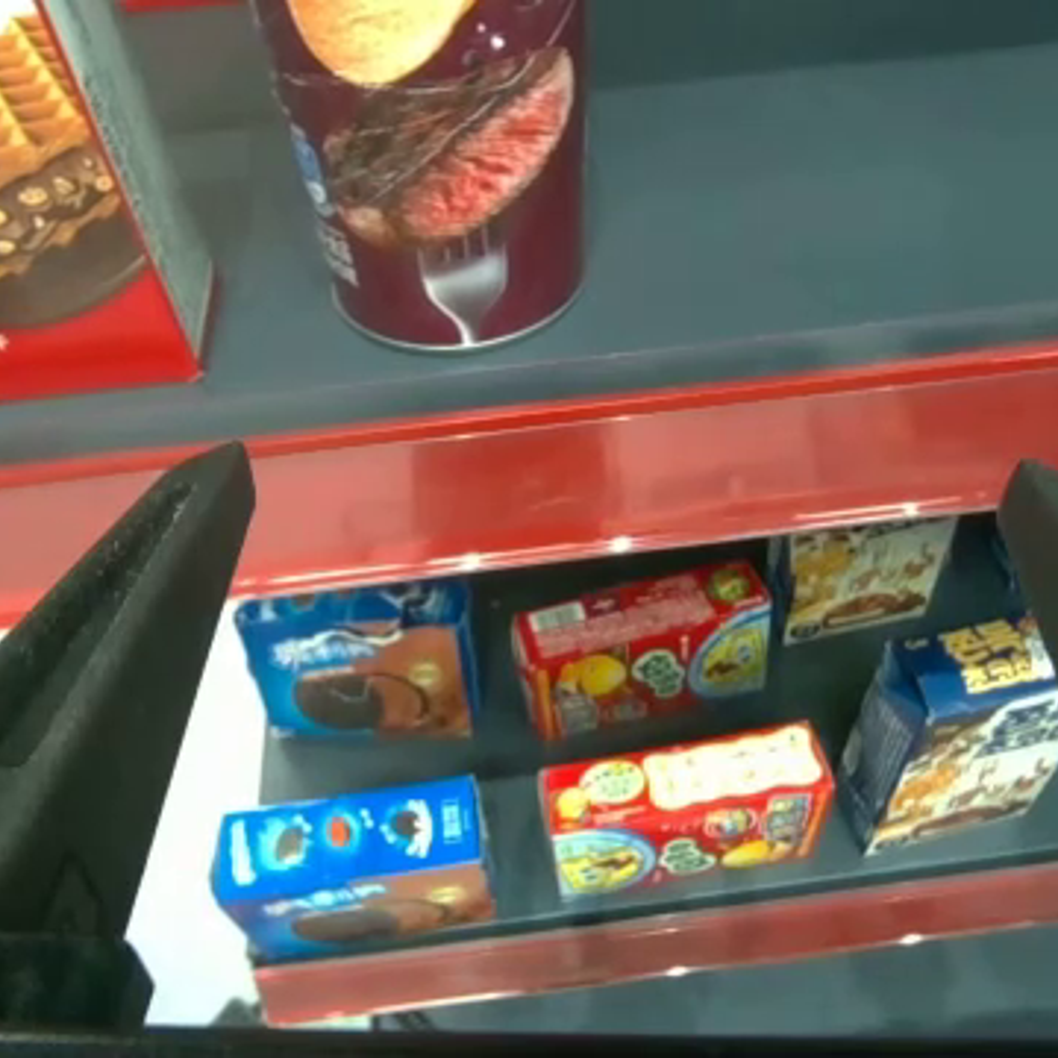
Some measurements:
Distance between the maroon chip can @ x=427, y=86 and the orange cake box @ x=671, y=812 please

34.9 centimeters.

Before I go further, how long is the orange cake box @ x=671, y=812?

13.4 centimeters.

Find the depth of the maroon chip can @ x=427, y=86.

17.0 centimeters.

